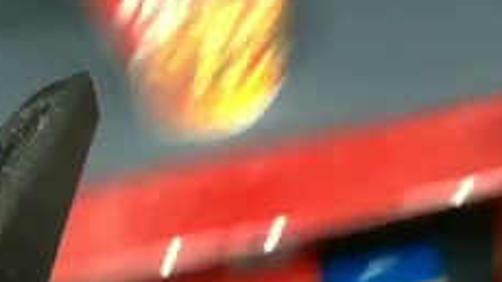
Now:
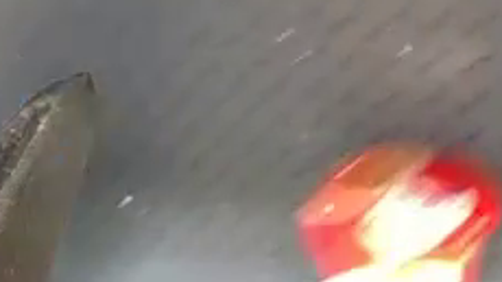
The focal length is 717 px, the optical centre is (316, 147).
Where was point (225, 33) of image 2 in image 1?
out of view
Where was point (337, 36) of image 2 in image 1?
out of view
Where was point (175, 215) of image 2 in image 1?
out of view
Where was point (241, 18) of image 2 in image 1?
out of view
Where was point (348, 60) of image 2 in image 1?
out of view
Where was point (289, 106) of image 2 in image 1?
out of view
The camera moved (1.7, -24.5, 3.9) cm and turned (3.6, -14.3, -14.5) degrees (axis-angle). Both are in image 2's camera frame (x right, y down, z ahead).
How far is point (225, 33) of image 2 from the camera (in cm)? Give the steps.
Same point in image 1: out of view, so can't triangulate
Estimated depth ≈ 41.7 cm
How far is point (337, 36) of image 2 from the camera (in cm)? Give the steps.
Same point in image 1: out of view, so can't triangulate
Estimated depth ≈ 40.4 cm
